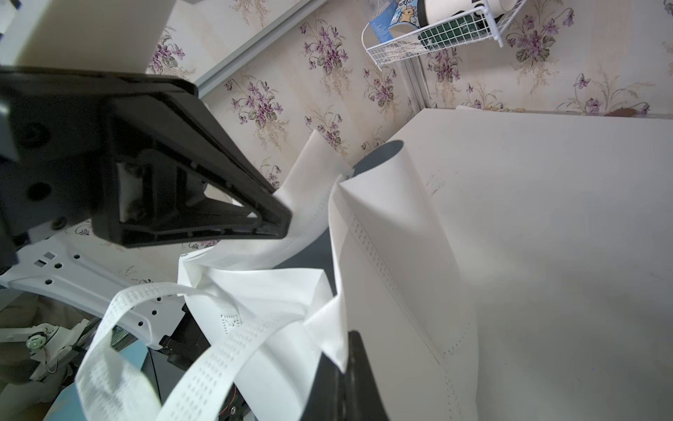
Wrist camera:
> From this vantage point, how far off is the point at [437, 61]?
around 65.6 cm
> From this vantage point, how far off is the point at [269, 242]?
around 13.6 cm
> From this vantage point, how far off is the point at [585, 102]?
around 43.7 cm
